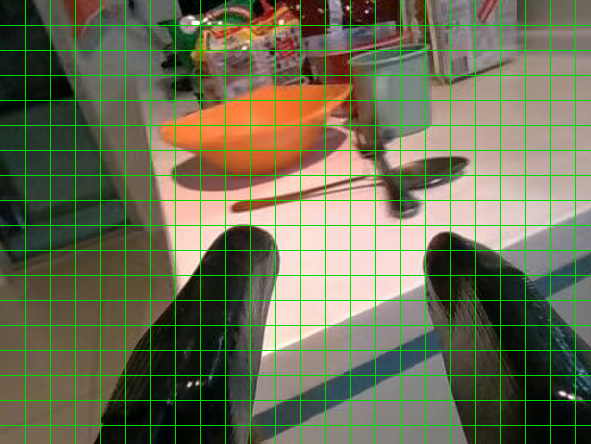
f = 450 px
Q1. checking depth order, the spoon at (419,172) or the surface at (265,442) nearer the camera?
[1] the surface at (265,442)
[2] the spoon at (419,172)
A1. 1

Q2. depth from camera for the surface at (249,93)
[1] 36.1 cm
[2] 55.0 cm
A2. 2

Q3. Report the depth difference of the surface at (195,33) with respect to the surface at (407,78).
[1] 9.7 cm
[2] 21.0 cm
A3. 2

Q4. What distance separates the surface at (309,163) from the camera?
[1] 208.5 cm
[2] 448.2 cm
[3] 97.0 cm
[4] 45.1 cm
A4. 4

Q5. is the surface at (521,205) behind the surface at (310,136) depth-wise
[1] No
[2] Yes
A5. 1

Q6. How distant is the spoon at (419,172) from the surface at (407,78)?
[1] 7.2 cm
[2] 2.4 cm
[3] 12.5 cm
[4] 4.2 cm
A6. 3

